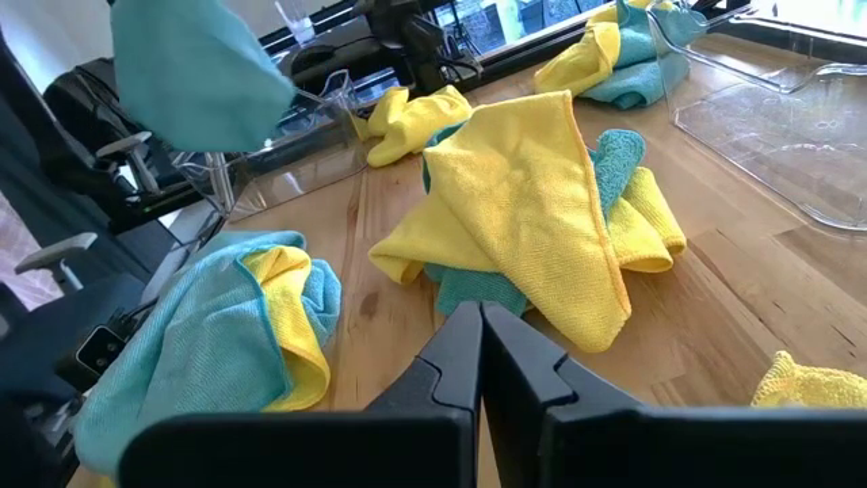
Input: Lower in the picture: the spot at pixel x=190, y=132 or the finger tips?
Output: The finger tips.
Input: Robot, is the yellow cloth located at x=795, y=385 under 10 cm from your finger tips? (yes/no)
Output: No.
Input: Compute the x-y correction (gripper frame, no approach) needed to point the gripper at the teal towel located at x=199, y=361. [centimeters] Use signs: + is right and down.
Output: (-17.1, 11.6)
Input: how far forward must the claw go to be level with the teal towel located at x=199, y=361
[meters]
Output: 0.146
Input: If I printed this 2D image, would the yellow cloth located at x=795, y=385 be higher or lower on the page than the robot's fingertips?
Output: Lower.
